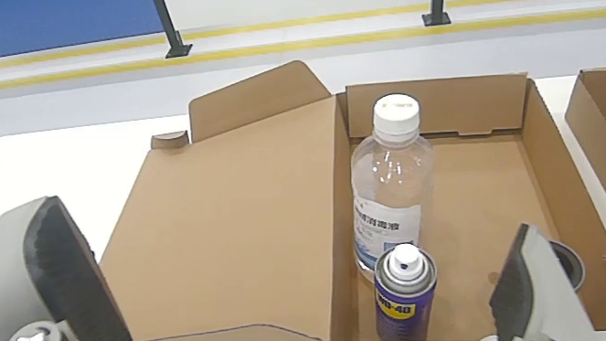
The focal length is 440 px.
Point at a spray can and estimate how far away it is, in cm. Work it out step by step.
Pixel: (406, 272)
Edges: (375, 292), (434, 292)
Size in the image = 434 − 375 = 59 px
Physical size ≈ 4.1 cm
Distance = focal length × physical size ÷ size in the image = 440 × 4.1 ÷ 59 = 30.6 cm
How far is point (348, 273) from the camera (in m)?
0.410
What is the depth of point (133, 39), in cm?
261.4
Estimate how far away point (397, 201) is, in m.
0.317
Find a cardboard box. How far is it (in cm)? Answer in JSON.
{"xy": [231, 252], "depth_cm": 41.3}
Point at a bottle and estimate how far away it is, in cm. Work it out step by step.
Pixel: (394, 162)
Edges: (352, 186), (430, 186)
Size in the image = 430 − 352 = 78 px
Physical size ≈ 5.7 cm
Distance = focal length × physical size ÷ size in the image = 440 × 5.7 ÷ 78 = 32.2 cm
